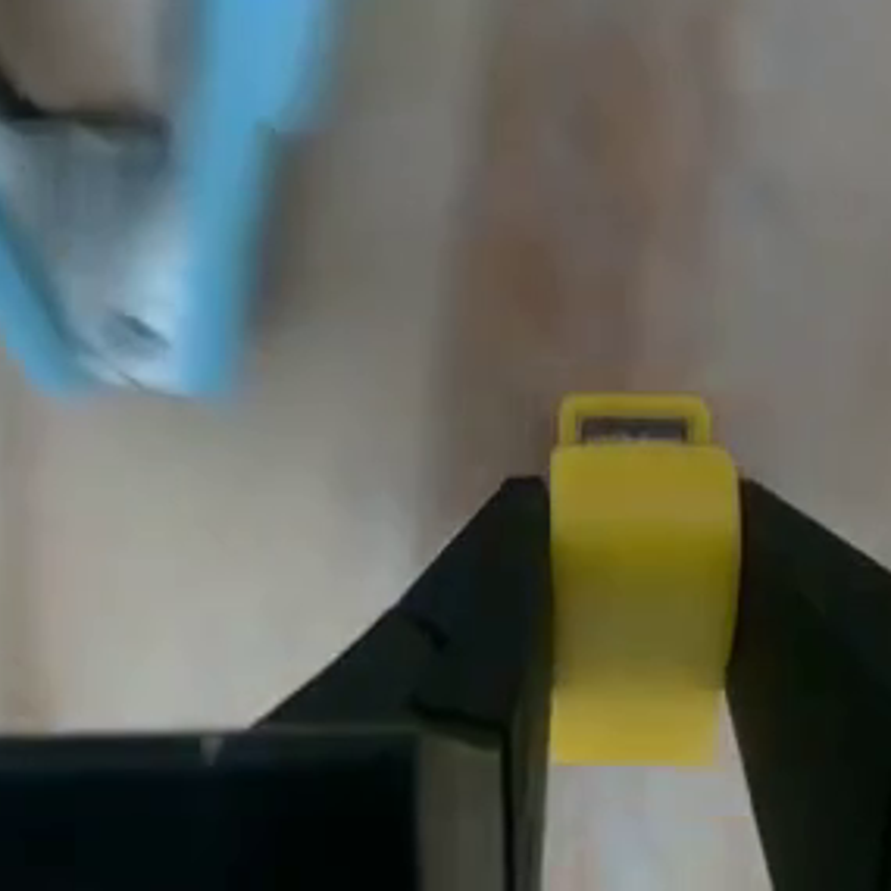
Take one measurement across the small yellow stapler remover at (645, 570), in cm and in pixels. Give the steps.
Actual size ~ 3.6 cm
Edges: (645, 395), (645, 764)
Size in pixels = 764 - 395 = 369 px
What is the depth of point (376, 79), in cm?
9.8
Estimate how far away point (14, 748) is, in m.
0.04
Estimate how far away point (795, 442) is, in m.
0.11
